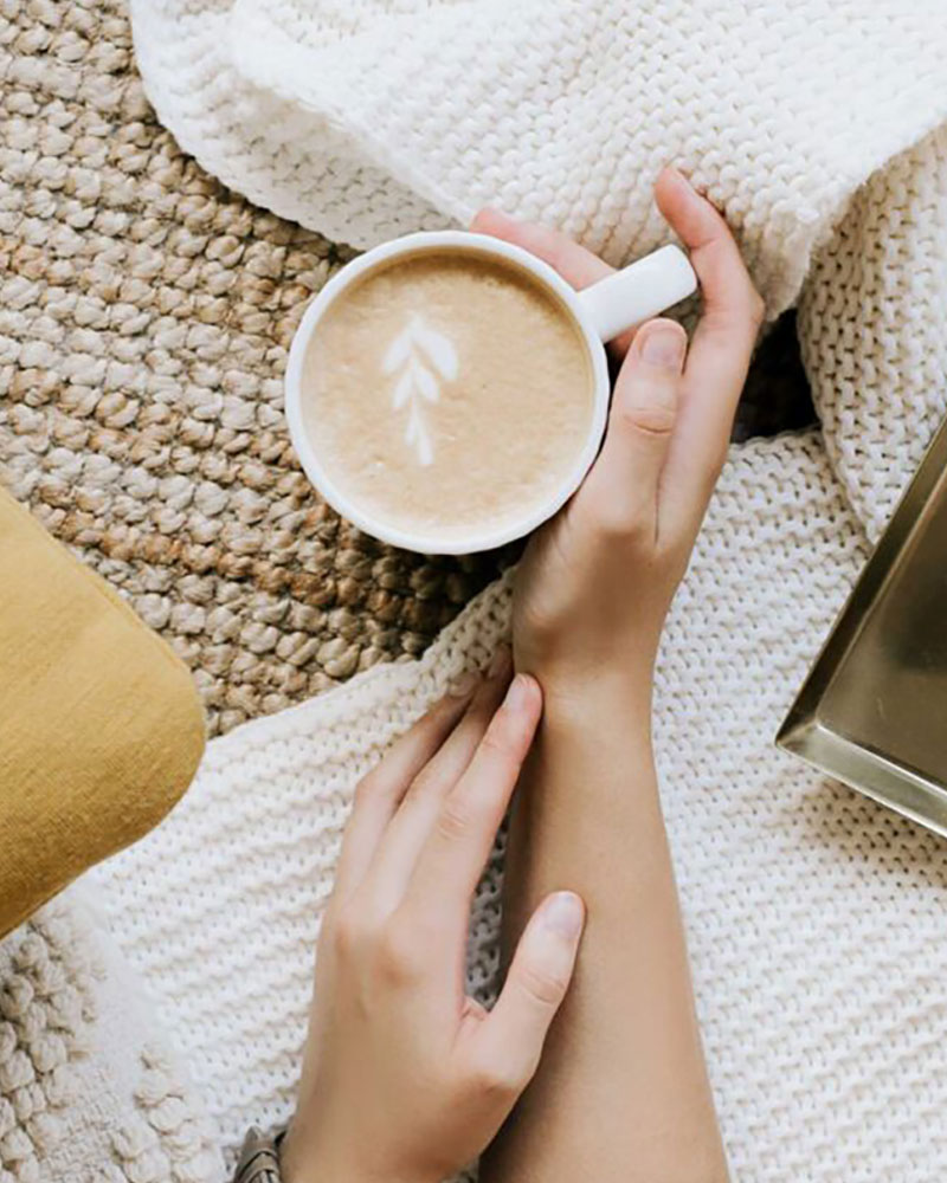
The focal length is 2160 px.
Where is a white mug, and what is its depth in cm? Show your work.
Location: (594, 330)
Endpoints: (303, 469), (687, 259)
Size in the image = sqrt((687 - 303)**2 + (469 - 259)**2) = 438 px
Actual size ~ 11.6 cm
Depth = focal length * actual size / size in the image = 2160 * 11.6 / 438 = 57.2 cm
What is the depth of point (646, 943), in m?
0.624
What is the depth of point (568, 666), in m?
0.625
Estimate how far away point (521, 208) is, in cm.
63.6
